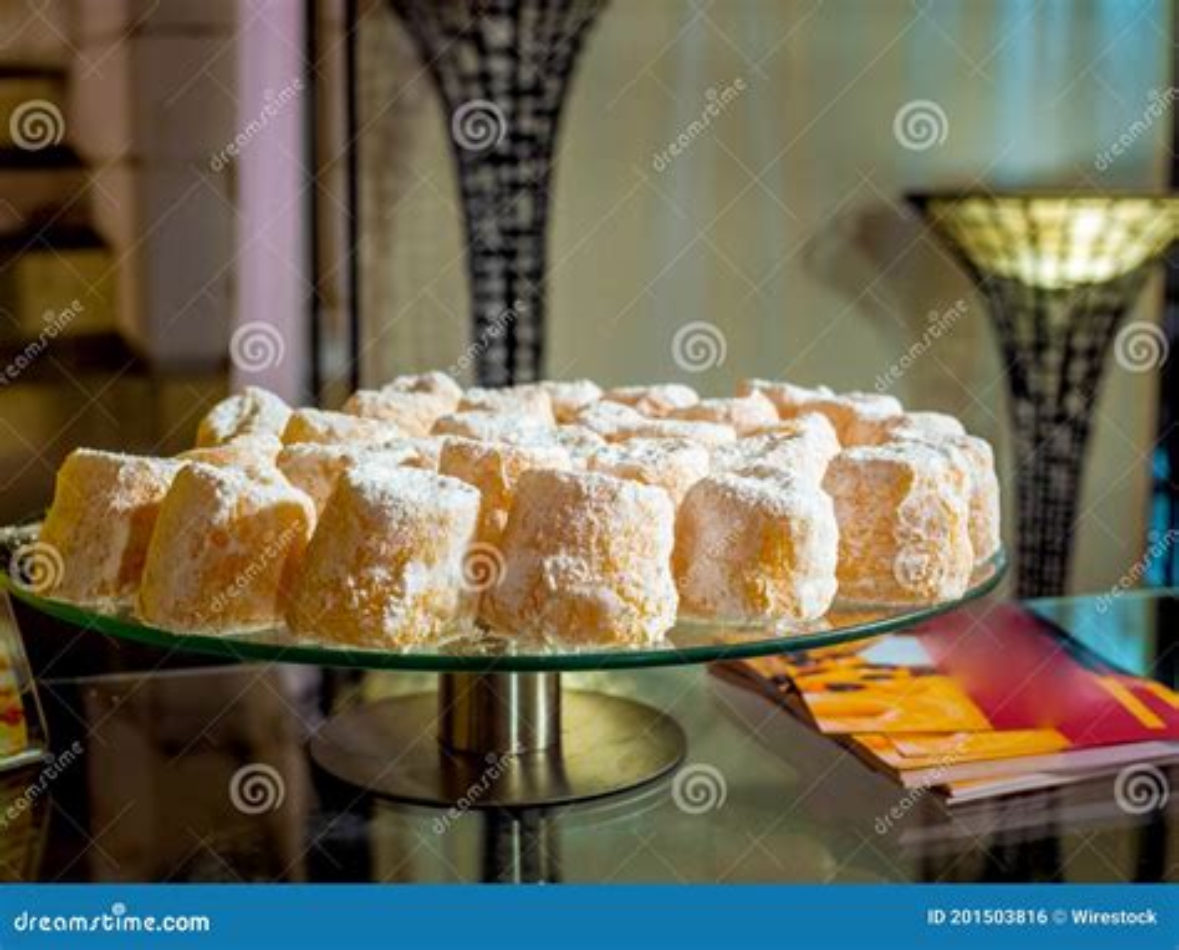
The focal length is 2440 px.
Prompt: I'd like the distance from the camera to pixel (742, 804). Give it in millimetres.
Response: 752 mm

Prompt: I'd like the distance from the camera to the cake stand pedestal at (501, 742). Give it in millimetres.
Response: 781 mm

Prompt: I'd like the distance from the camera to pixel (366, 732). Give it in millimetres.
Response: 812 mm

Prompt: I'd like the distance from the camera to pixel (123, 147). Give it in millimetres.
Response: 919 mm

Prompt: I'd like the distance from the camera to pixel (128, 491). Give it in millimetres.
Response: 720 mm

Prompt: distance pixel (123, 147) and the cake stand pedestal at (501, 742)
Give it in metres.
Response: 0.291 m

